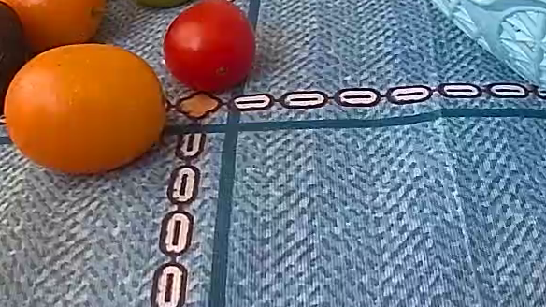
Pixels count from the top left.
If someone who confuses left with right were asked to point at the object on the right here, which would they point at, the oval orange fruit @ (x=82, y=109) or the red tomato @ (x=207, y=42)?
Answer: the oval orange fruit
If detections are sorted by top-left-origin y in descending order, which comes first, the oval orange fruit @ (x=82, y=109) or the red tomato @ (x=207, y=42)?
Answer: the oval orange fruit
After releasing the red tomato @ (x=207, y=42), which way in the camera image should the wrist move to get to the oval orange fruit @ (x=82, y=109), left or right?
Answer: left
